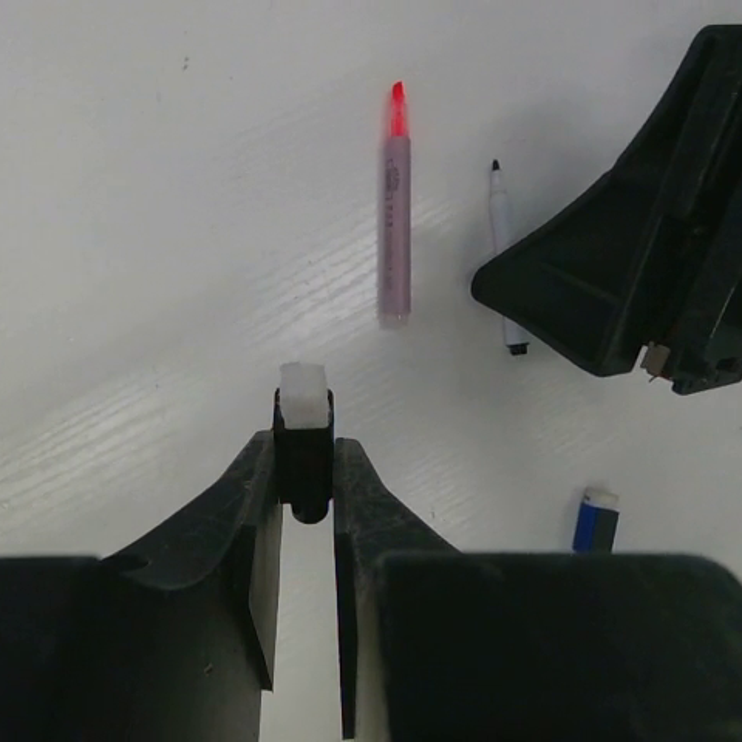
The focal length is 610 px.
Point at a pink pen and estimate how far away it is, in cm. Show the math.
Position in the image: (396, 251)
Endpoints: (394, 84), (394, 322)
Span in the image = 322 − 84 = 238 px
Real span ≈ 10.2 cm
Distance = focal length × real span / span in the image = 610 × 10.2 / 238 = 26.1 cm
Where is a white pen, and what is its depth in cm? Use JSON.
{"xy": [500, 207], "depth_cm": 26.9}
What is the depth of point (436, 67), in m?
0.265
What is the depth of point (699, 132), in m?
0.158
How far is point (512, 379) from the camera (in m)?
0.271
